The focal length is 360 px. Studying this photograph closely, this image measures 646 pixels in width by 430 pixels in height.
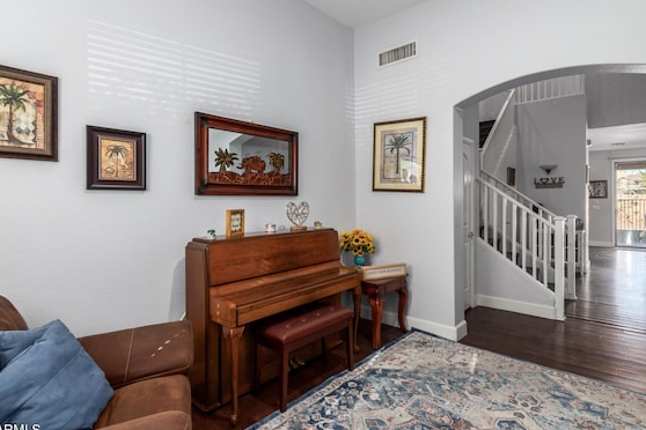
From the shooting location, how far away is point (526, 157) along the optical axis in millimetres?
7833

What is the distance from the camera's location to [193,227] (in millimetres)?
2721

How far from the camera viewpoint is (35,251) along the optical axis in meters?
2.01

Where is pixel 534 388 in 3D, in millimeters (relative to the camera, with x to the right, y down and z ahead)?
(1506, 1238, 2601)

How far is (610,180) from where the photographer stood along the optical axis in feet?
33.9

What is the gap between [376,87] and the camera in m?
4.00

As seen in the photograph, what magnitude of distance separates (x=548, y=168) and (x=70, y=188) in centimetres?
821

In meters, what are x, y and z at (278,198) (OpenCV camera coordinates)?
(-0.41, -0.16, 3.35)

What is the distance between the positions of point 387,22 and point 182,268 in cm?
327

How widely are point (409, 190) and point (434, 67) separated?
124 cm

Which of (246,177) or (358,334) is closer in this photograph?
(246,177)

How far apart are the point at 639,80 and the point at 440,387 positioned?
311 inches

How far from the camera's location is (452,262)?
11.5 feet

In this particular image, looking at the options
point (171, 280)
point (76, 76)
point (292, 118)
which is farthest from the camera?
point (292, 118)

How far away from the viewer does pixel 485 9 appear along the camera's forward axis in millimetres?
3222

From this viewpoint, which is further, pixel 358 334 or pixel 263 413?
pixel 358 334

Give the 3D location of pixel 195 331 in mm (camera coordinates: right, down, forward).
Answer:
(-869, 790, 2514)

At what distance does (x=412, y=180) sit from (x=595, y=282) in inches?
171

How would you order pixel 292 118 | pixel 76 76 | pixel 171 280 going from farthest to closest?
pixel 292 118
pixel 171 280
pixel 76 76

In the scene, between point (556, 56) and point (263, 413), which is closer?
point (263, 413)

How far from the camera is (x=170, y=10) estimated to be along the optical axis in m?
2.53

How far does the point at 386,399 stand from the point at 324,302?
97 cm

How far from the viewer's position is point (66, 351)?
160 centimetres
